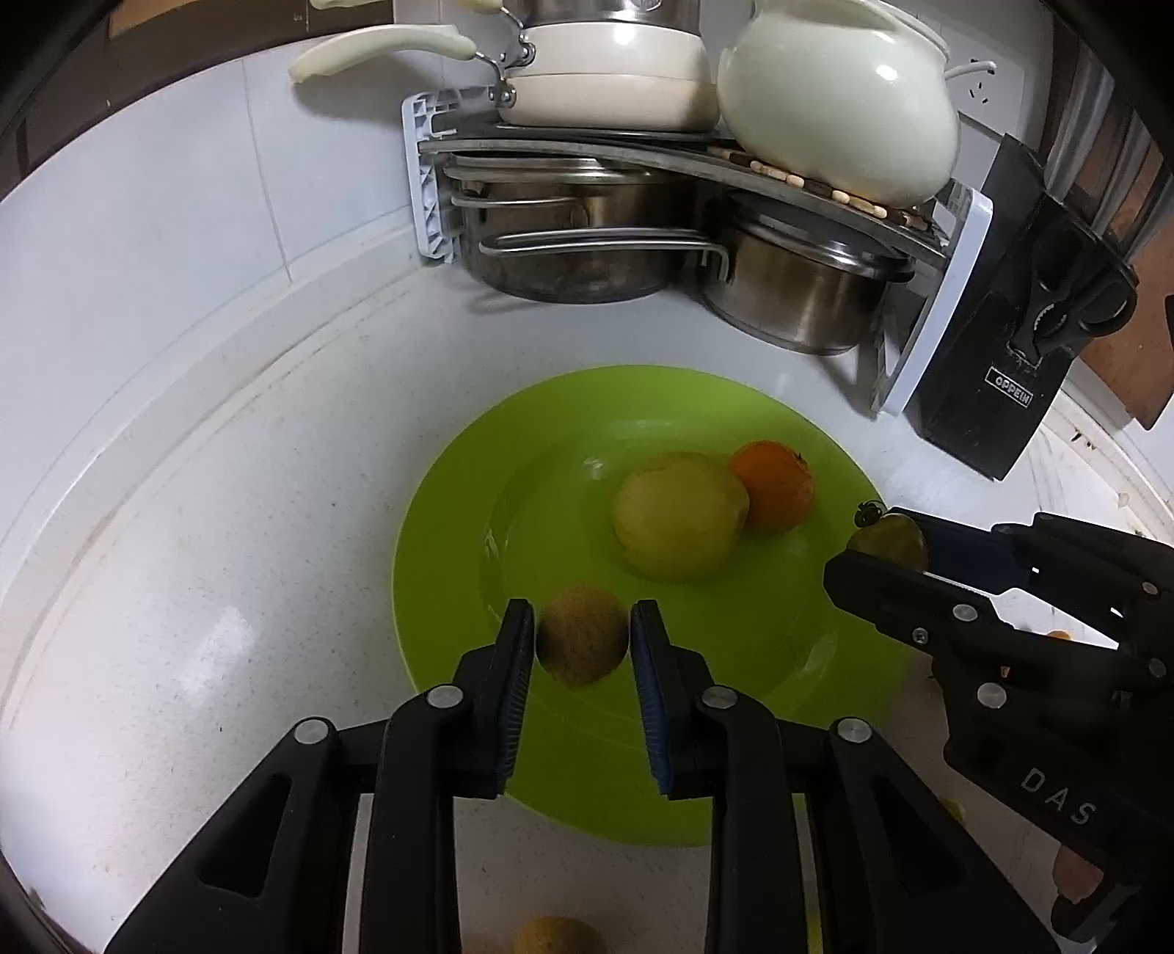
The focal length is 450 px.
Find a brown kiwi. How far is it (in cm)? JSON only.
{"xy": [583, 638], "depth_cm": 10.6}
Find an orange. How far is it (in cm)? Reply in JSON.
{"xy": [773, 483], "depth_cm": 16.7}
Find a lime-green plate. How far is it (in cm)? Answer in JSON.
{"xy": [440, 587], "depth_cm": 16.1}
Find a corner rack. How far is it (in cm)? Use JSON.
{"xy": [573, 146], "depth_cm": 21.7}
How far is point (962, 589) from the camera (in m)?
0.08
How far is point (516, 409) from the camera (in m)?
0.22
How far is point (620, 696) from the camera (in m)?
0.15
